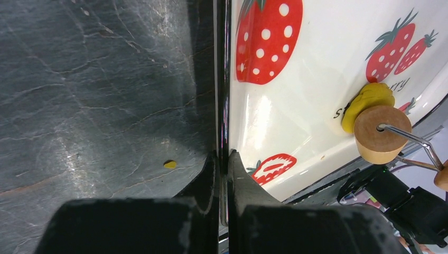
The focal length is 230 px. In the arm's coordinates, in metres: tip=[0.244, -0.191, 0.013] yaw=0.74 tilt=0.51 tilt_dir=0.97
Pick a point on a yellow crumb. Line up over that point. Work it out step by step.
Yellow crumb: pixel (169, 164)
Where the gripper would land: (219, 148)
Gap right in the image ≈ -0.034 m
Gap up in the image ≈ 0.004 m
Image right, in the arm's axes = (cos(yaw), sin(yaw)) = (cos(0.74), sin(0.74)) = (0.738, 0.674)
Image up, in the arm's axes = (-sin(yaw), cos(yaw)) = (-0.674, 0.738)
Move = gap right * image right + gap up * image up = -0.034 * (0.738, 0.674) + 0.004 * (-0.674, 0.738) = (-0.028, -0.020) m
New position = tip + move = (0.244, -0.191) + (-0.028, -0.020) = (0.216, -0.211) m
Distance to move = sqrt((-0.028)^2 + (-0.020)^2) = 0.034 m
Lined up already (within 0.02 m)? 0.034 >= 0.02, so no
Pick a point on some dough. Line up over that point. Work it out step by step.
Dough: pixel (370, 101)
Where the gripper would land: (219, 148)
Gap right in the image ≈ 0.141 m
Gap up in the image ≈ -0.003 m
Image right, in the arm's axes = (cos(yaw), sin(yaw)) = (cos(0.74), sin(0.74)) = (0.738, 0.674)
Image up, in the arm's axes = (-sin(yaw), cos(yaw)) = (-0.674, 0.738)
Move = gap right * image right + gap up * image up = 0.141 * (0.738, 0.674) + (-0.003) * (-0.674, 0.738) = (0.106, 0.093) m
New position = tip + move = (0.244, -0.191) + (0.106, 0.093) = (0.350, -0.098) m
Distance to move = sqrt(0.106^2 + 0.093^2) = 0.141 m
Lined up already (within 0.02 m)? 0.141 >= 0.02, so no
